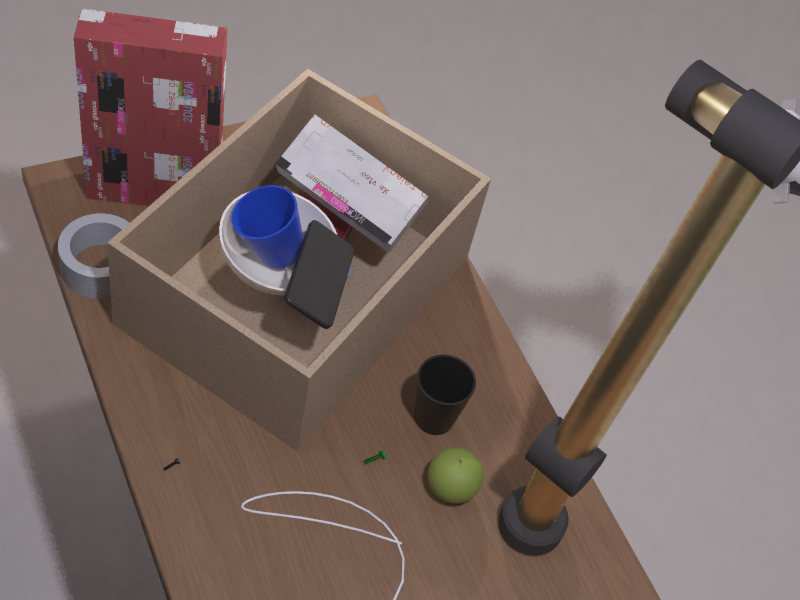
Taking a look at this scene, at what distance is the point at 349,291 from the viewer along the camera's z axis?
172.5 cm

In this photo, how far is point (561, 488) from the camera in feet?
4.609

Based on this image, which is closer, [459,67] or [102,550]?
[102,550]

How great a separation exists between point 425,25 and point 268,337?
64.58 inches

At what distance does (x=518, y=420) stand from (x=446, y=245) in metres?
0.246

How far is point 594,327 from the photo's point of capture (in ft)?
8.656

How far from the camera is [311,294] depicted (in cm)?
154.6

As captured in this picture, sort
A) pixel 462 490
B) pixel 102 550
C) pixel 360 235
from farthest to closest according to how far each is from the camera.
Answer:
1. pixel 102 550
2. pixel 360 235
3. pixel 462 490

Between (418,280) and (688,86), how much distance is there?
0.459 metres

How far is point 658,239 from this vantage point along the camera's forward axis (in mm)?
2810

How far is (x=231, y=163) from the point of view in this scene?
166.1cm

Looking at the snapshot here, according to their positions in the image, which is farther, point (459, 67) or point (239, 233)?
point (459, 67)

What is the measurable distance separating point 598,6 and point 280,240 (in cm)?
193.0

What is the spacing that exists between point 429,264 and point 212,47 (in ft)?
1.256

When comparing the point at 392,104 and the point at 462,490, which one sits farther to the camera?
the point at 392,104

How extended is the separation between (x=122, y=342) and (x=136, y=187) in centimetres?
23.4

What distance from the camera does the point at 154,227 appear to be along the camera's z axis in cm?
157.0

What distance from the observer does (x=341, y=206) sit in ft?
5.426

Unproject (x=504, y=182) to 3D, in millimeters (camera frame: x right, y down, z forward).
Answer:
(235, -264, 2843)

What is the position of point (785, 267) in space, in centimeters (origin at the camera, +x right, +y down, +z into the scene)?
(85.7, -7.2, 281.5)

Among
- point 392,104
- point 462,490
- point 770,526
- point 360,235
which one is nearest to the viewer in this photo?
point 462,490

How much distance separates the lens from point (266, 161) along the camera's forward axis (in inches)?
69.16

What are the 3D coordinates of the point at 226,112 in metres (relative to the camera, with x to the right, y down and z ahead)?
(-0.390, -0.421, 2.846)
